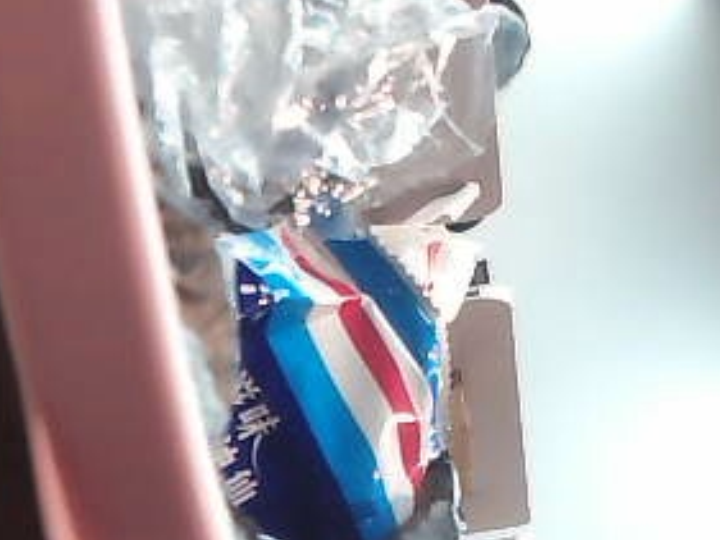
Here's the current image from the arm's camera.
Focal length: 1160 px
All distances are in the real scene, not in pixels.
Q: distance between the spot at pixel <470, 369> and the spot at pixel <529, 188>?
4.09m
Could you estimate how far the spot at pixel <247, 24> is from the camera?
0.19m
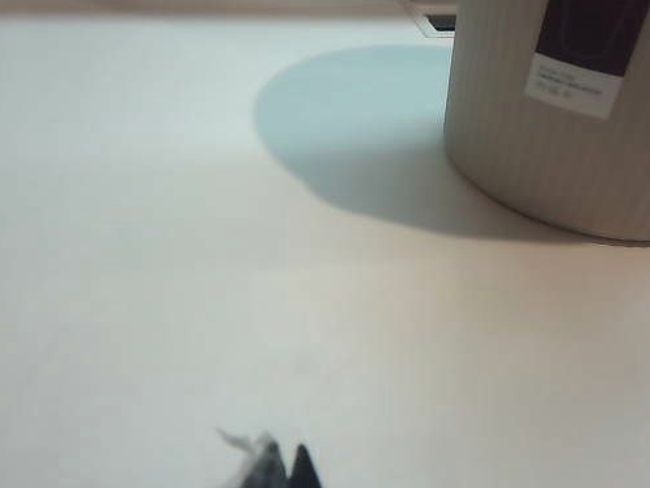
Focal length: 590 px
Q: distance between the spot at pixel <402, 52> and the spot at pixel <213, 300>?
0.36m
Could you estimate how far the spot at pixel <213, 300> is from the camera?
0.29m
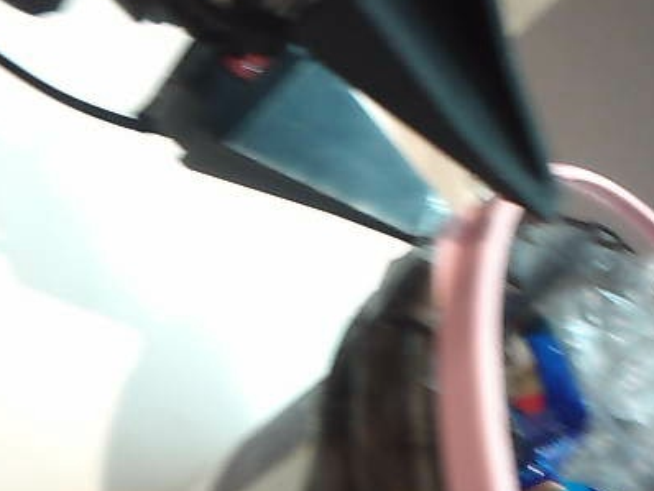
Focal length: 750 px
Q: distance between the spot at pixel <92, 58> and the spot at pixel <408, 304>?
0.43m
Could you estimate how far the spot at pixel <10, 15> is from the camera?
0.55m
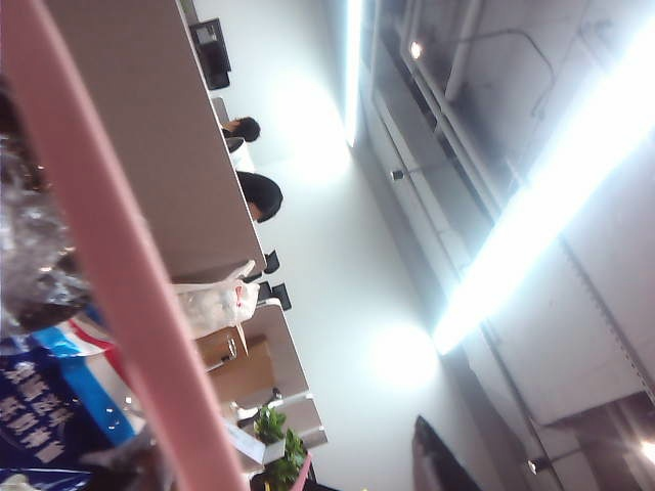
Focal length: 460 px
Q: distance between the spot at pixel <73, 276> and the spot at pixel <498, 271>?
3.74m
Could you estimate how far the spot at pixel <456, 40> is from the camera?
4.19m
